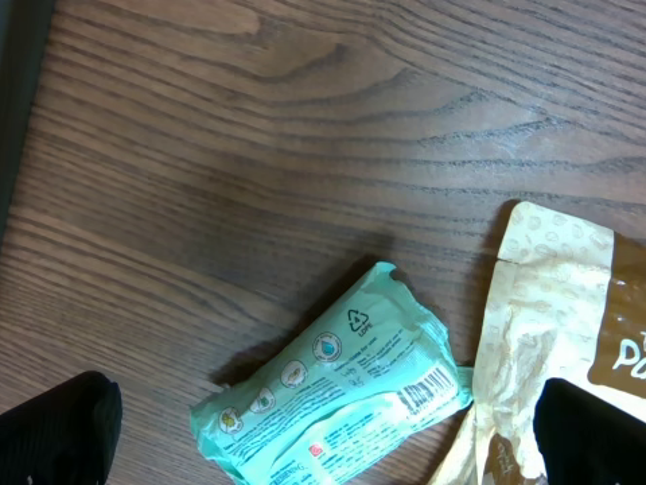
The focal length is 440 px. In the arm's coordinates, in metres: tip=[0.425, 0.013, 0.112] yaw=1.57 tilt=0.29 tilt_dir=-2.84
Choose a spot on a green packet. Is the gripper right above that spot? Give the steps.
Green packet: at (364, 381)
Where the gripper would land: (342, 269)
Gap right in the image ≈ 0.011 m
Gap up in the image ≈ -0.046 m
Image right, in the arm's axes = (cos(yaw), sin(yaw)) = (cos(1.57), sin(1.57)) = (0.001, 1.000)
Image up, in the arm's axes = (-sin(yaw), cos(yaw)) = (-1.000, 0.001)
Move = gap right × image right + gap up × image up = 0.011 × (0.001, 1.000) + (-0.046) × (-1.000, 0.001) = (0.046, 0.011) m
Goal = tip + move = (0.425, 0.013) + (0.046, 0.011) = (0.471, 0.024) m
Length of the move = √(0.046² + 0.011²) = 0.047 m
Lined up (within 0.02 m)? 0.047 ≥ 0.02, so no
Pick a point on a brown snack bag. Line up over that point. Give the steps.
Brown snack bag: at (614, 317)
Where the gripper would land: (342, 269)
Gap right in the image ≈ 0.110 m
Gap up in the image ≈ -0.009 m
Image right, in the arm's axes = (cos(yaw), sin(yaw)) = (cos(1.57), sin(1.57)) = (0.001, 1.000)
Image up, in the arm's axes = (-sin(yaw), cos(yaw)) = (-1.000, 0.001)
Move = gap right × image right + gap up × image up = 0.110 × (0.001, 1.000) + (-0.009) × (-1.000, 0.001) = (0.009, 0.110) m
Goal = tip + move = (0.425, 0.013) + (0.009, 0.110) = (0.434, 0.123) m
Length of the move = √(0.009² + 0.110²) = 0.110 m
Lined up before the move (within 0.02 m)? 0.110 ≥ 0.02, so no
